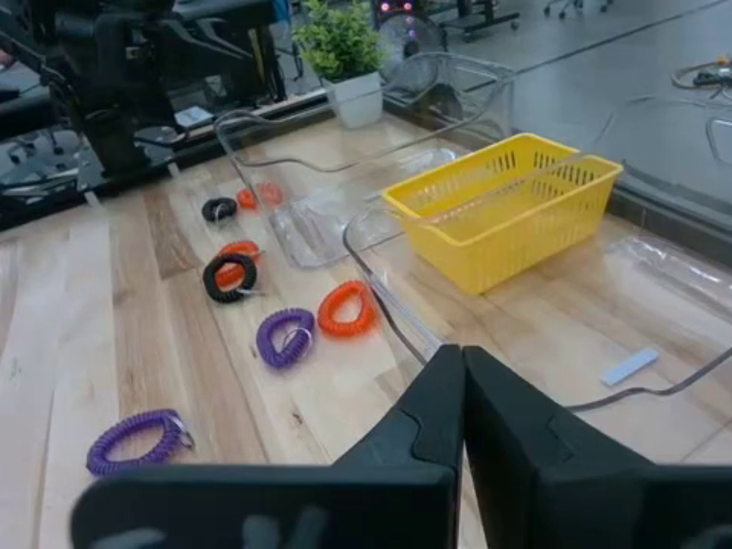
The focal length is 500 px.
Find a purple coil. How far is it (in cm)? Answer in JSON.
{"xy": [281, 359], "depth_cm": 33.4}
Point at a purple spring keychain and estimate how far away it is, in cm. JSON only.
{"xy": [159, 418], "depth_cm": 31.3}
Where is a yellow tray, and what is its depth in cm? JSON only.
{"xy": [484, 206], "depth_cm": 44.2}
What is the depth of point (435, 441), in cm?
6.4
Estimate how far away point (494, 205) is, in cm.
44.7
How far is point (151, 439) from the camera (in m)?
0.30
